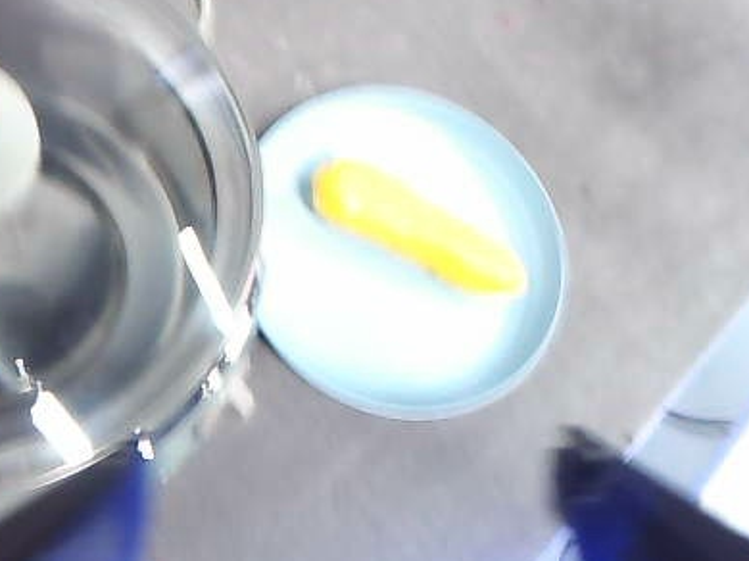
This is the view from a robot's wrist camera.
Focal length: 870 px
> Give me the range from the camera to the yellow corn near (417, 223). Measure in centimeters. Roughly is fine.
Approx. 49 cm.
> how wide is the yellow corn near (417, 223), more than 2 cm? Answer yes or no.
Yes.
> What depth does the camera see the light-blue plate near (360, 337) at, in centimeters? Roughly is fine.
Approx. 49 cm.
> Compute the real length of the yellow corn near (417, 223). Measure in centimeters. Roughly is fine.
Approx. 14 cm.
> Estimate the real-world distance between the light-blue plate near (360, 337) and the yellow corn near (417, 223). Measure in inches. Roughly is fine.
Approx. 3 in.
